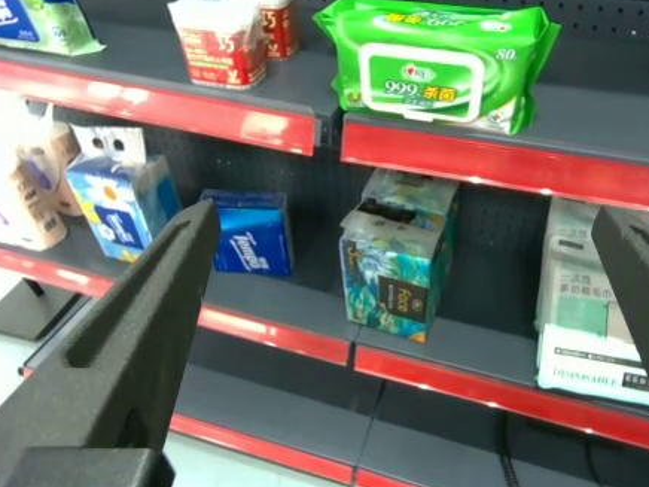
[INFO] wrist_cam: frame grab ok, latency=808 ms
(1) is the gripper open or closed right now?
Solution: It's open, with the two jaws wide apart.
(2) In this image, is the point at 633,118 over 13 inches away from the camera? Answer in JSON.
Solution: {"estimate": true}
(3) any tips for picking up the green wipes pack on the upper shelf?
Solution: Grip it gently around the body, since the soft packaging can squash or slip.
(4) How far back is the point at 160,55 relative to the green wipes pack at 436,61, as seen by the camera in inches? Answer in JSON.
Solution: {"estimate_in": 7.4}
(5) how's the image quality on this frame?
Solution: A bit soft, with bright glare at the left.
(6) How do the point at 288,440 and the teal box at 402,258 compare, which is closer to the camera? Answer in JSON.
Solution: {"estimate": "teal box at 402,258"}
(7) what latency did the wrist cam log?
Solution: The wrist cam logged a latency of 808 ms.
